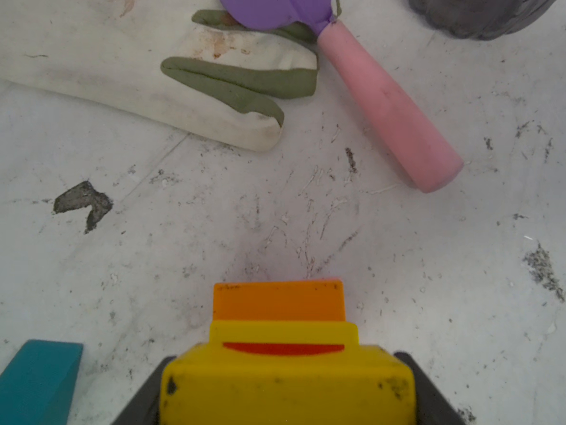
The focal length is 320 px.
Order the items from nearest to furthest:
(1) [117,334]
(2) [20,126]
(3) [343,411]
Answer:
(3) [343,411], (1) [117,334], (2) [20,126]

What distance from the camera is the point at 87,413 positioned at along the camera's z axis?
0.538ft

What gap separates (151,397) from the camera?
0.079m

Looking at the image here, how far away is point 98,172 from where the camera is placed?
186 millimetres

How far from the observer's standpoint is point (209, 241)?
180mm

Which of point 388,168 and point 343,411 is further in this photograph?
point 388,168

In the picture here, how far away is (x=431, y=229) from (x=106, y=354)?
7.15 inches

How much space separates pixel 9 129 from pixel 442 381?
27.4 cm

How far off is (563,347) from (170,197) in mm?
221

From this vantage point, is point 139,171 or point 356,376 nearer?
point 356,376

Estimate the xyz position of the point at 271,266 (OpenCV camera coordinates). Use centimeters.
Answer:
(-0.6, 2.7, 17.8)

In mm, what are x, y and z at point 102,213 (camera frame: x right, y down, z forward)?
(-101, 0, 182)

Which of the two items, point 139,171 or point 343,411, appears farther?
point 139,171

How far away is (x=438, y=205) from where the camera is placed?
185 mm

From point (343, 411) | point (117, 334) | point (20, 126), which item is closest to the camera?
point (343, 411)

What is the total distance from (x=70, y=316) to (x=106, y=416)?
0.160ft

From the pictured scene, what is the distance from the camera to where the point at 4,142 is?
0.622 feet

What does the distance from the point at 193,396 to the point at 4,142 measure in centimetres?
20.1

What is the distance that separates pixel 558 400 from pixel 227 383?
0.182 metres

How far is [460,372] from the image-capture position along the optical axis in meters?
0.169

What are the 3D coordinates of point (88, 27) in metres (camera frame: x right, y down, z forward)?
(-0.121, -0.108, 0.194)

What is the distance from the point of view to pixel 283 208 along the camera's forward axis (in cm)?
18.4

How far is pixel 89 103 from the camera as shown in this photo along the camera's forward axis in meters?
0.194
